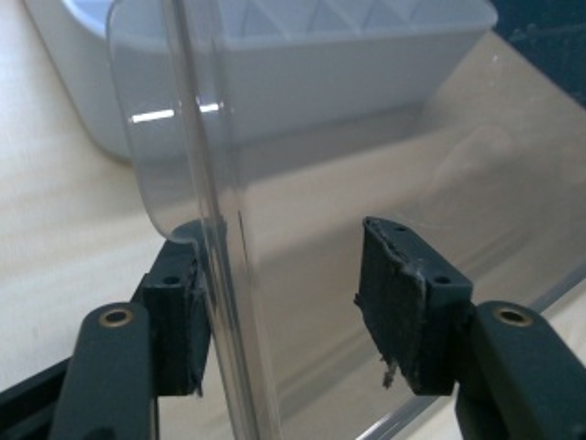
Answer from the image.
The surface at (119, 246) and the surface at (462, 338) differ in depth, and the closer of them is the surface at (462, 338).
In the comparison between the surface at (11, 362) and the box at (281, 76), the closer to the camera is the surface at (11, 362).
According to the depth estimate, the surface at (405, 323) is 0.078 m from the camera.
